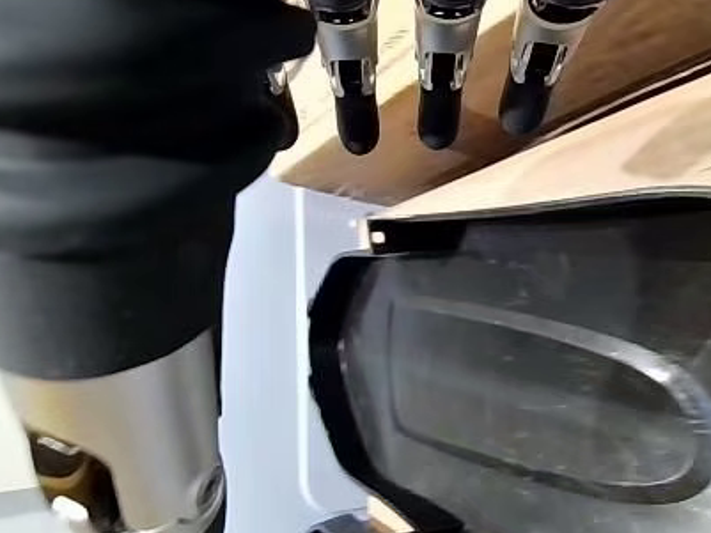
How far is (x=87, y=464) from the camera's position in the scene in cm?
7.5

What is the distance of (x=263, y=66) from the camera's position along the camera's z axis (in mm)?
61

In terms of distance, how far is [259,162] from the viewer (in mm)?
66

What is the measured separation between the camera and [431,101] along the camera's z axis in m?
0.171

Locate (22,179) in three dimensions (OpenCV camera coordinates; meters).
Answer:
(-0.029, -0.008, 0.053)

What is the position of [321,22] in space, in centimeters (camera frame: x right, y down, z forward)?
(-0.8, -6.0, 13.6)

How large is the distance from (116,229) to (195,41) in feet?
0.064

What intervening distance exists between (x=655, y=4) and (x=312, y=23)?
23.1cm

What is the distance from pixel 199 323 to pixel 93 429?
18mm

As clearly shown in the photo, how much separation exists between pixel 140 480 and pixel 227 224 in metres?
0.037

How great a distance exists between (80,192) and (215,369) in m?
0.032

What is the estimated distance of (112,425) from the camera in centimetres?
7.2

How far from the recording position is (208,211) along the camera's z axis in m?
0.062

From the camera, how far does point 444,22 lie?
134mm

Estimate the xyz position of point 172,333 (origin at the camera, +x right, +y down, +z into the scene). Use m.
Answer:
(-0.021, 0.008, 0.068)

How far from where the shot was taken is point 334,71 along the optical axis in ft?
0.523

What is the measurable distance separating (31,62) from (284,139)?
2.8 centimetres

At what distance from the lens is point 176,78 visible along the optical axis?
2.08 inches
